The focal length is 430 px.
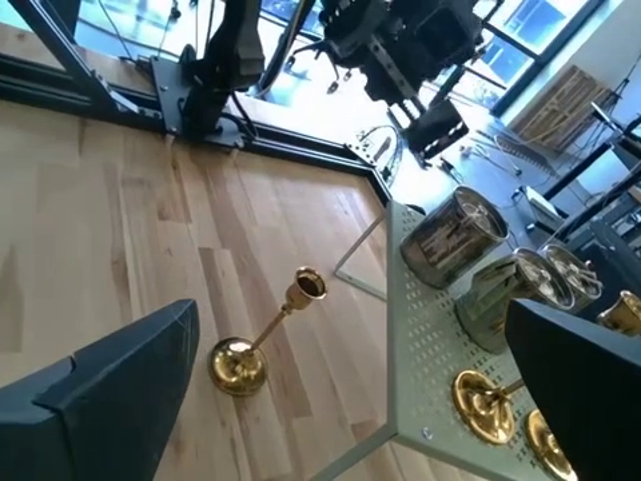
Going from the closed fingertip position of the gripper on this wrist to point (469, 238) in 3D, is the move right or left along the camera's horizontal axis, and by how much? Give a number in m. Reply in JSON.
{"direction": "right", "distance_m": 0.139}

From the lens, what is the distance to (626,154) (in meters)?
3.221

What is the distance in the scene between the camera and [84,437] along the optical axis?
0.062m

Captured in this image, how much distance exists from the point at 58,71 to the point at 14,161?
7.27 inches

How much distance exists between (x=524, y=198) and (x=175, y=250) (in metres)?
3.905

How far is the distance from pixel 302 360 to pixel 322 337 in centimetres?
5.1

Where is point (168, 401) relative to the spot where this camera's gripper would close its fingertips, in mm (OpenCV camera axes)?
(-42, 15, -20)

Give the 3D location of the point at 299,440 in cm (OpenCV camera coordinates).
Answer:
(-2.1, 20.7, 44.8)

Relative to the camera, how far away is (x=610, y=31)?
463.7 centimetres

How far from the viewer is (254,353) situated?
1.534ft

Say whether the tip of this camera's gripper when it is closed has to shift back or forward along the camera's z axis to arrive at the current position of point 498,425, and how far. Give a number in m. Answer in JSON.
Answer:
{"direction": "forward", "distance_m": 0.268}

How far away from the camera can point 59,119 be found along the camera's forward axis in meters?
0.573

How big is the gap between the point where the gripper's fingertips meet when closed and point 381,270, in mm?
618

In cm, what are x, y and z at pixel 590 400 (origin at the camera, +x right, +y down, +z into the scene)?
(5.0, 2.9, 7.9)

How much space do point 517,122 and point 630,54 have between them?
51.28 inches

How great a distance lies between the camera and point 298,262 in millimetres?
631

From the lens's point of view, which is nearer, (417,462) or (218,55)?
(417,462)

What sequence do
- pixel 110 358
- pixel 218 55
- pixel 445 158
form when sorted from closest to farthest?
pixel 110 358 < pixel 218 55 < pixel 445 158

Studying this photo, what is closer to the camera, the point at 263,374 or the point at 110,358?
the point at 110,358

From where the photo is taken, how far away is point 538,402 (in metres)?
0.095

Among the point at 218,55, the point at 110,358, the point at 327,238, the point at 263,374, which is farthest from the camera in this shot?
the point at 327,238

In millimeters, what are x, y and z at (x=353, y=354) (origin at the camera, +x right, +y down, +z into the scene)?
(43, 149, 566)

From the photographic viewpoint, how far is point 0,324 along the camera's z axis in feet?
1.230

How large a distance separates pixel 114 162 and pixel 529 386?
0.591 m

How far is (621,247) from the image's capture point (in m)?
2.734

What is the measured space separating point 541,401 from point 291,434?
398 millimetres

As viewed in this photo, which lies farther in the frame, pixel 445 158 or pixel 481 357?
pixel 445 158
